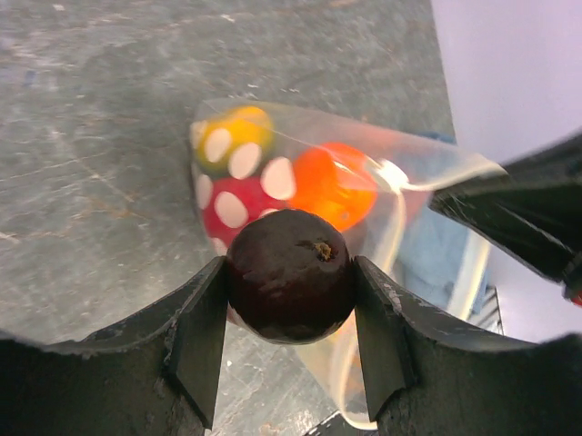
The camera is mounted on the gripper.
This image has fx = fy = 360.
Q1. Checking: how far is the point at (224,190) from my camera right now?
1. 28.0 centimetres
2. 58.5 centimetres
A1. 1

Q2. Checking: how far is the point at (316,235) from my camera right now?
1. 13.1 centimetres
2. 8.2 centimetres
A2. 1

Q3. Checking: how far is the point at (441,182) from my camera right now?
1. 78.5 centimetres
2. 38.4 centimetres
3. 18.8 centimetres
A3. 3

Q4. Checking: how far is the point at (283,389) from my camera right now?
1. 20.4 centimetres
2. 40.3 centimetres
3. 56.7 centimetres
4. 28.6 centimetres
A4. 2

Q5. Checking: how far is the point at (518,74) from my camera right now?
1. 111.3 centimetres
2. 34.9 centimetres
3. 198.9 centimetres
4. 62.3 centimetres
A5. 4

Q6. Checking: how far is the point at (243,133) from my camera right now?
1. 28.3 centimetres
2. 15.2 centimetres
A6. 1

